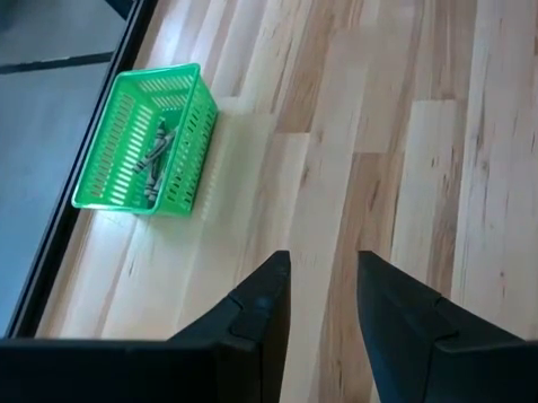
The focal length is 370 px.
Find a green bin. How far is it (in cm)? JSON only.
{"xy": [144, 142], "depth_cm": 41.3}
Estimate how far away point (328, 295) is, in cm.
28.6
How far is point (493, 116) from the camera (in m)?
0.281
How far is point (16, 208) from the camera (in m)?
1.960
